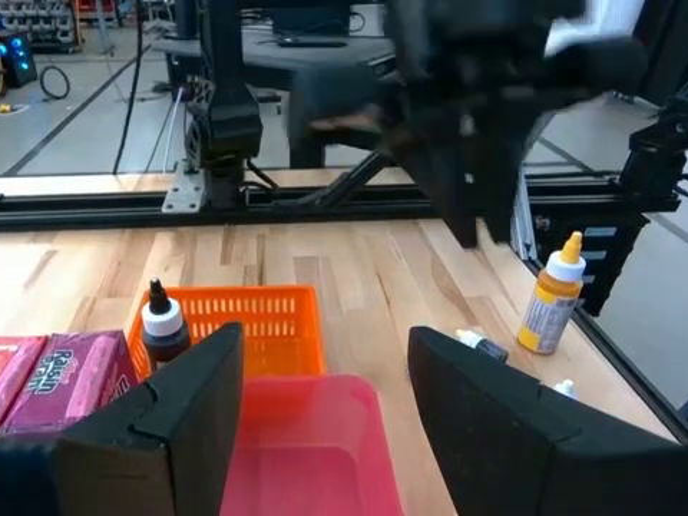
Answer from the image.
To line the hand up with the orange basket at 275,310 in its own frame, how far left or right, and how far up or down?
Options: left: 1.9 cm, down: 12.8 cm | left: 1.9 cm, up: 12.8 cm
left: 1.9 cm, down: 12.8 cm
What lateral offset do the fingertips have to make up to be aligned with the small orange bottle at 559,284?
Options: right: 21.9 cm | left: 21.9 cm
right: 21.9 cm
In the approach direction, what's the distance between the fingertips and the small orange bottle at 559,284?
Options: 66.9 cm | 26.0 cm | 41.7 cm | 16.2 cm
26.0 cm
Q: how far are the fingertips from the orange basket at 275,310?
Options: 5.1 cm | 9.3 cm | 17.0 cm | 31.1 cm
31.1 cm
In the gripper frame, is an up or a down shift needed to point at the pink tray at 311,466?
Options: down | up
down
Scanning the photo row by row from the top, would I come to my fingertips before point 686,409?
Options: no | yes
yes
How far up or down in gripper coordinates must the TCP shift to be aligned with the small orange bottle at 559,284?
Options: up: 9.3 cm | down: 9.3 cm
down: 9.3 cm
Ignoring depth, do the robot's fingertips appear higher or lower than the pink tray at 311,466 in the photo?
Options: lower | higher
higher
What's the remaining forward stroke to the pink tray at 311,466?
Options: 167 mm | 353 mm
167 mm
